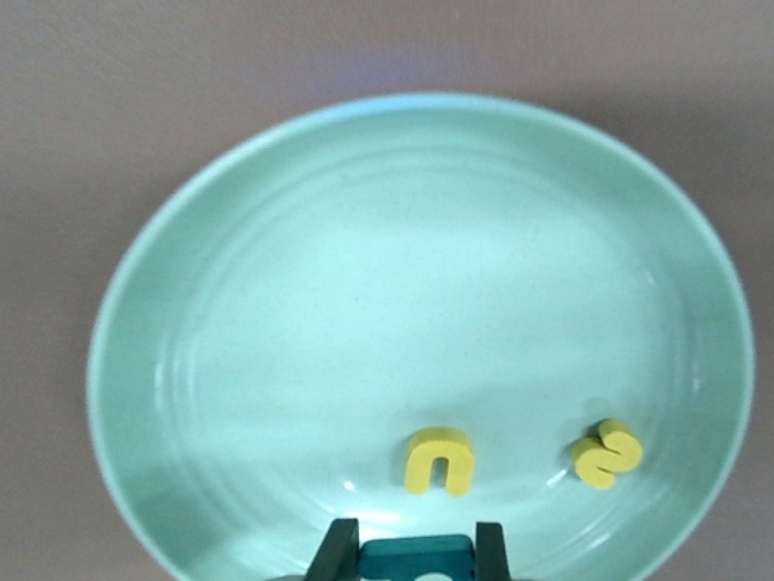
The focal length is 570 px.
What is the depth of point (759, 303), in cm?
19.1
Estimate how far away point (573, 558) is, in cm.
22.1
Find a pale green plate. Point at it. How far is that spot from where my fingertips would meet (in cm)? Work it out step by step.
Where the fingertips would meet: pixel (419, 555), depth: about 16.4 cm
Pale green plate: pixel (350, 286), depth: about 17.2 cm
Forward = object depth - fingertip depth = 17.2 - 16.4 = 0.8 cm
Right of the fingertips: about -2.1 cm
Down from the fingertips: about -7.8 cm
Distance = sqrt(forward^2 + right^2 + down^2) = sqrt(0.8^2 + (-2.1)^2 + (-7.8)^2) = 8.1 cm
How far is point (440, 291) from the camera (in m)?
0.176
